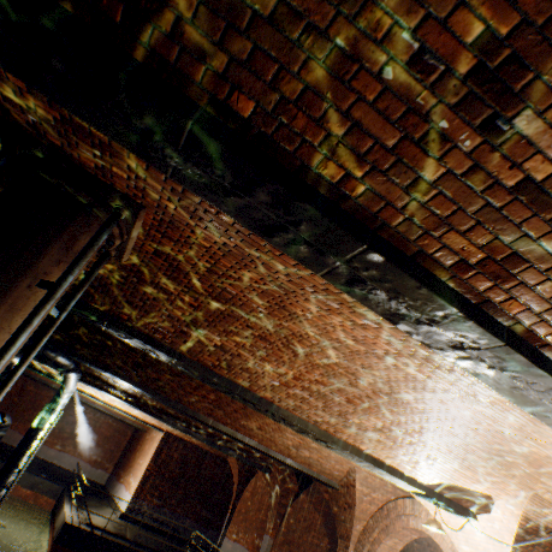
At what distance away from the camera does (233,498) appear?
20.1 meters

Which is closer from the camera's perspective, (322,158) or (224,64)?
(224,64)

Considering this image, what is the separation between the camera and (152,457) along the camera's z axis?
19.3m

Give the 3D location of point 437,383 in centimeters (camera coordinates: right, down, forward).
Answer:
(187, 123, 448)

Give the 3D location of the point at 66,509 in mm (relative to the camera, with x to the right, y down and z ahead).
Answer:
(-9138, 10156, 17454)

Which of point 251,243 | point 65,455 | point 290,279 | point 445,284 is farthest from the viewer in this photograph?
point 65,455

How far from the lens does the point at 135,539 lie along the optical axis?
16949 mm

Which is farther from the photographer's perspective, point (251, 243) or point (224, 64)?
point (251, 243)

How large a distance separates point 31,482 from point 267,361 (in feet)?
79.7

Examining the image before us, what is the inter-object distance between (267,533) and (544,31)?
18.6m

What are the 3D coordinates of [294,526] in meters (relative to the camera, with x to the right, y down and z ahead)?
(0.72, 9.63, 15.32)

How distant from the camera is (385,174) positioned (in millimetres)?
2147

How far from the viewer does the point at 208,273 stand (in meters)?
4.57

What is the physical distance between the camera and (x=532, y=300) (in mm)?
2519

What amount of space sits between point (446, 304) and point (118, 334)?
5.63 m

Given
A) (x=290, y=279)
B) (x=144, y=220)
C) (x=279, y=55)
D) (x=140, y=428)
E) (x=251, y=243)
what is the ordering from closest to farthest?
(x=279, y=55) < (x=251, y=243) < (x=290, y=279) < (x=144, y=220) < (x=140, y=428)

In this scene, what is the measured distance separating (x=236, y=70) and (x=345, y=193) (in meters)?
0.91

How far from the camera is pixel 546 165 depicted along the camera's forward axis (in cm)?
189

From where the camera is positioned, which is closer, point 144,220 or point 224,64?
point 224,64

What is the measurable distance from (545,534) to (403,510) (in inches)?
167

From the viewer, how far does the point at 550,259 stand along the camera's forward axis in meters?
2.27

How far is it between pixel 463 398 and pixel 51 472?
2823 cm

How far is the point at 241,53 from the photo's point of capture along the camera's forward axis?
188 cm
